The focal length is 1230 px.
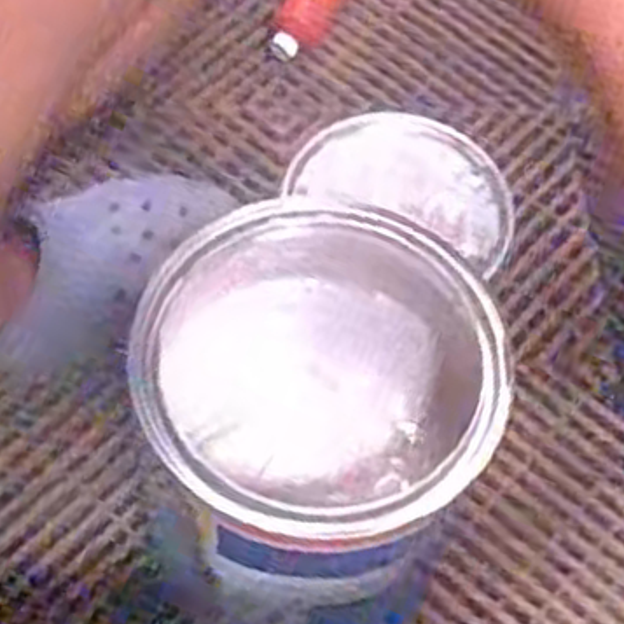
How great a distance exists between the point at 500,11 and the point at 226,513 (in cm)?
51.9

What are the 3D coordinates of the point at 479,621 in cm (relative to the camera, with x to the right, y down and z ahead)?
(9.3, 17.1, 68.5)

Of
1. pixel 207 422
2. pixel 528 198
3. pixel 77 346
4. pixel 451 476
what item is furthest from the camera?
pixel 528 198

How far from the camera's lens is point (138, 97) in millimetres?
845

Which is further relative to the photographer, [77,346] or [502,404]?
[77,346]

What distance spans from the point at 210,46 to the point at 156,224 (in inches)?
7.55

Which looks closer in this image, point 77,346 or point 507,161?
point 77,346

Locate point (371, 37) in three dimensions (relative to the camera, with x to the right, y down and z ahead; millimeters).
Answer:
(43, -197, 887)

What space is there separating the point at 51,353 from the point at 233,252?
0.581 ft

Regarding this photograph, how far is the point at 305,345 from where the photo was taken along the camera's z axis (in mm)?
621

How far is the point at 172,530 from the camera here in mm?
691

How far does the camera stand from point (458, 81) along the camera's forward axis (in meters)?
0.87

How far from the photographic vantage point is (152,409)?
1.693 feet

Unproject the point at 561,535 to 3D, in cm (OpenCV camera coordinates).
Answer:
(14.4, 12.9, 71.3)

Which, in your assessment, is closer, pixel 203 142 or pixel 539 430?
pixel 539 430

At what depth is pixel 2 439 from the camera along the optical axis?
0.70 m

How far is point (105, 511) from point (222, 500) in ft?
0.71

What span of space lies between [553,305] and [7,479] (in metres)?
0.36

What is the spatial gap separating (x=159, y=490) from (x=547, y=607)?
8.95 inches

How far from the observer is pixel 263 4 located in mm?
899

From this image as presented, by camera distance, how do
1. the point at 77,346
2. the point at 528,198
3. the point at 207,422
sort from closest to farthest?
the point at 207,422, the point at 77,346, the point at 528,198

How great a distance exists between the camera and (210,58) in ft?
2.86

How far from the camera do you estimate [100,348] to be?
714mm
